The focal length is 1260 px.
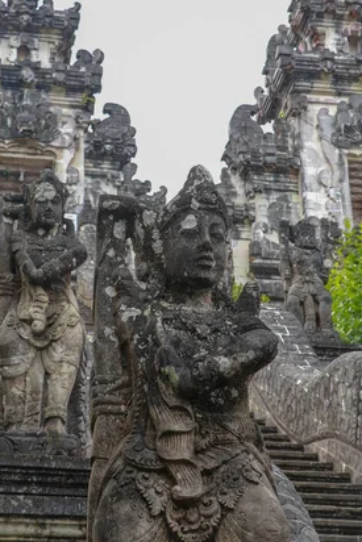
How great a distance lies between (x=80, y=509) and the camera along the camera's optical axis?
6536 millimetres

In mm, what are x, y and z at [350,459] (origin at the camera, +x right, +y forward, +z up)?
(1305, 9628, -1453)

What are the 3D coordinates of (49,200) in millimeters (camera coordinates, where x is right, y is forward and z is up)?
(-923, 8864, 494)

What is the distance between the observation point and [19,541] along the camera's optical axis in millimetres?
6459

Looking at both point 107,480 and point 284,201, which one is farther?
point 284,201

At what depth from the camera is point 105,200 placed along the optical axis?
559 cm

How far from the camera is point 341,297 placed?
1955cm

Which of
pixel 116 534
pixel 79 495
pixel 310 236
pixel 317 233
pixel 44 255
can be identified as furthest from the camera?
pixel 317 233

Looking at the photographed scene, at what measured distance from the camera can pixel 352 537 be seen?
24.6ft

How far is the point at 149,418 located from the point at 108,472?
0.82ft

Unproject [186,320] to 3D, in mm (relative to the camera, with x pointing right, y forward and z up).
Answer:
(20, 4889, -192)

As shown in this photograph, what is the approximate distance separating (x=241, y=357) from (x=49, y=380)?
3.76m

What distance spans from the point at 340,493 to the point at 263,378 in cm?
419

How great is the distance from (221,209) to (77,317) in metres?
3.47

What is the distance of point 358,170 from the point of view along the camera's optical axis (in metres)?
28.9

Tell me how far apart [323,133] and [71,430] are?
2099 centimetres

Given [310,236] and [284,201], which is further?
[284,201]

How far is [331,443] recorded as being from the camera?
400 inches

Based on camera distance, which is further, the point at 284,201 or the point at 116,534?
the point at 284,201

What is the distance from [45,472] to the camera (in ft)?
22.3

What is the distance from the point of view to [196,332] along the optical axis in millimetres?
4845

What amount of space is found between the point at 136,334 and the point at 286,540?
0.97m

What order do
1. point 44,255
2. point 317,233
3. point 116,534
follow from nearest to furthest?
point 116,534 → point 44,255 → point 317,233
